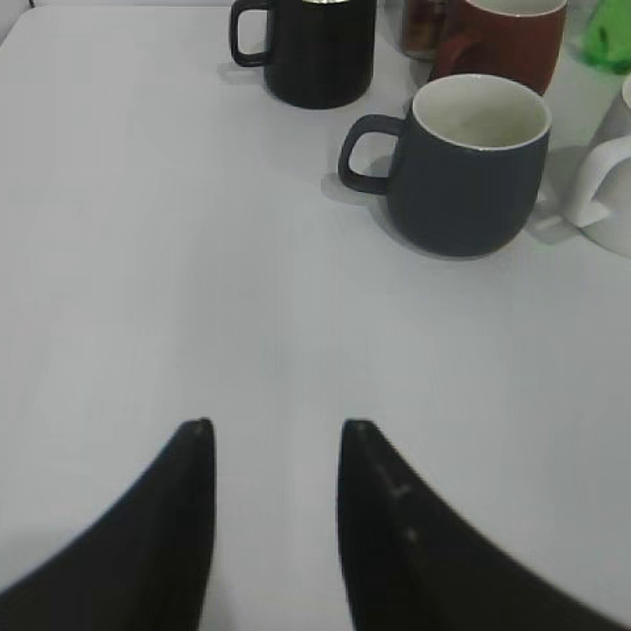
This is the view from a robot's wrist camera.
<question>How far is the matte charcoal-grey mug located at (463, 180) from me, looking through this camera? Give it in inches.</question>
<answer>14.2 inches</answer>
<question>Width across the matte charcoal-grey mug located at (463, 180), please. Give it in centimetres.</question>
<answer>11.7 centimetres</answer>
